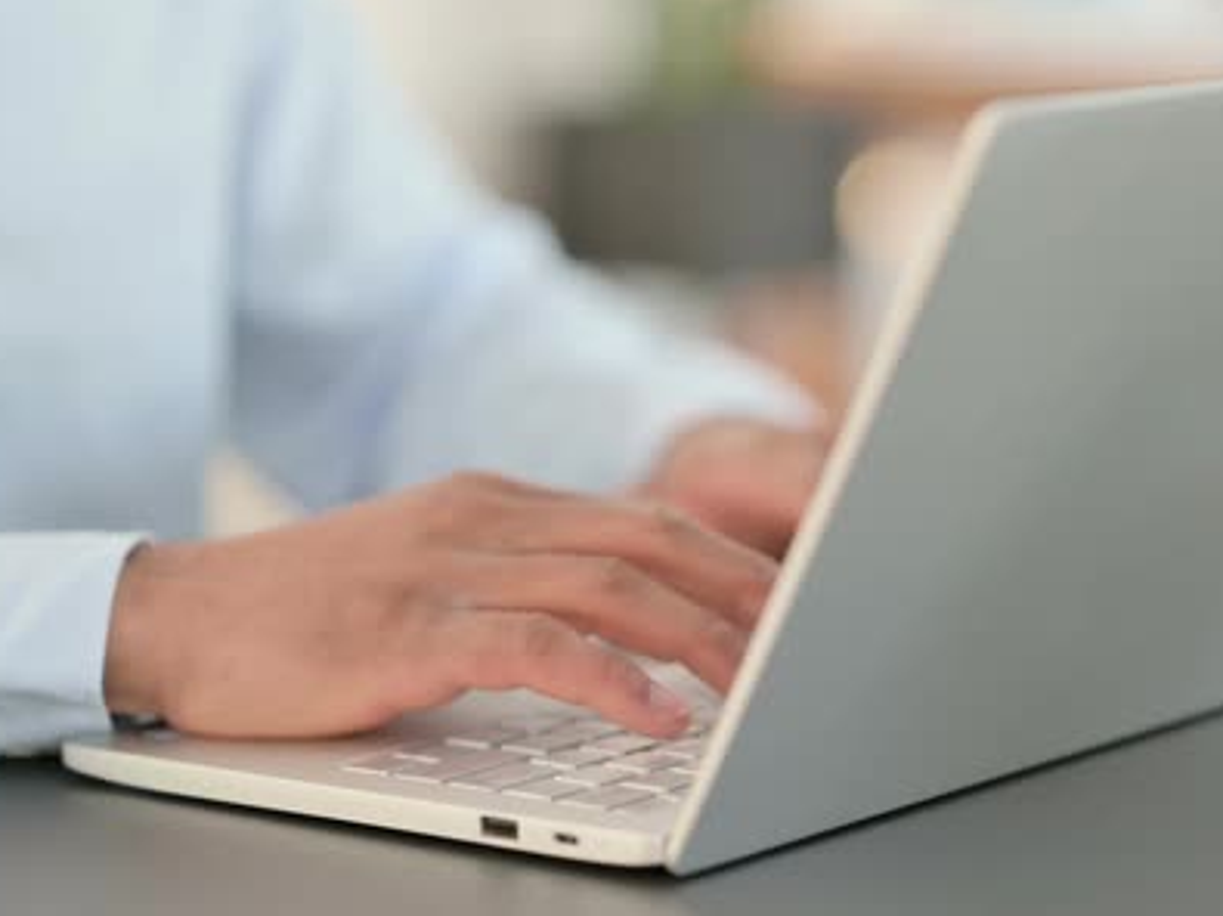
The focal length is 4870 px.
What is the depth value of the laptop keyboard @ (555,762)?
1.25 m
If I'm looking through this camera, how far away is point (633,530)?
1.33 m
If you measured from the camera, would point (1140,673) or point (1075,156) be closer?
point (1075,156)
What distance separates the silver laptop @ (1069,468) from the camera?
1.20 m
distance camera point (964,769)
1.26 m
What distance separates point (1075,156) from the laptop keyboard @ (555,762)?
0.25 m
